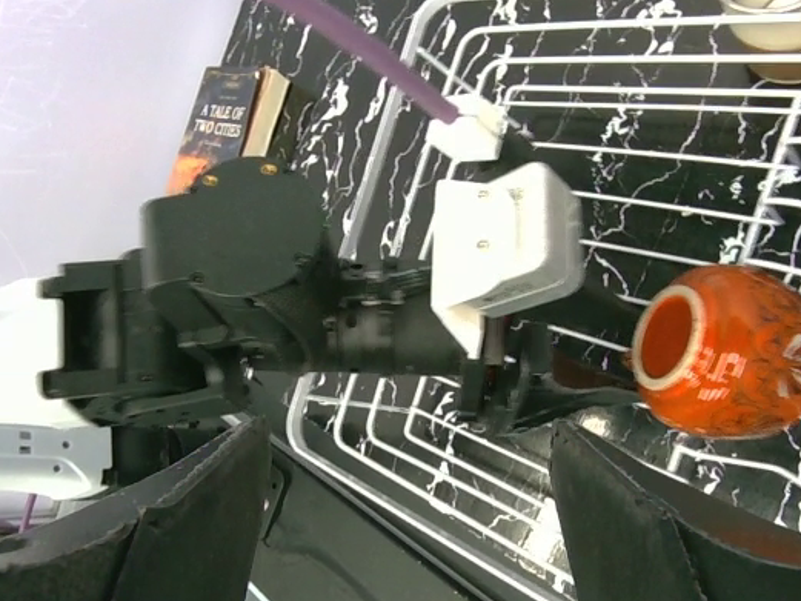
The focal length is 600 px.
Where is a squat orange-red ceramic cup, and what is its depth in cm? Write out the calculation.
Location: (732, 351)
Edge pixels: (719, 436), (743, 266)
Size in pixels = √((743 - 719)² + (436 - 266)²) = 172 px
True size ≈ 8.1 cm
Distance = focal length · true size / size in pixels = 600 · 8.1 / 172 = 28.3 cm
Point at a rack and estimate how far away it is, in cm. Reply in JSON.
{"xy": [660, 66], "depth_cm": 40.0}
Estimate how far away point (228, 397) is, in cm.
27.3
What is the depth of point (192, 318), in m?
0.24
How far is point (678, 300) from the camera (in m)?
0.28
